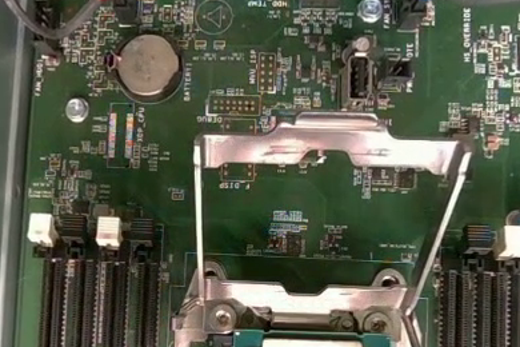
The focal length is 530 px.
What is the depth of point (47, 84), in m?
0.176
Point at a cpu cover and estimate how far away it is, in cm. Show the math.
Pixel: (334, 147)
Edge pixels: (199, 137), (457, 146)
Span in the image = sqrt((457 - 199)**2 + (146 - 137)**2) = 258 px
Actual span ~ 5.7 cm
Depth = focal length * actual span / span in the image = 530 * 5.7 / 258 = 11.7 cm
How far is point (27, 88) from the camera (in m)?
0.174
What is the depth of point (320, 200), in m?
0.166
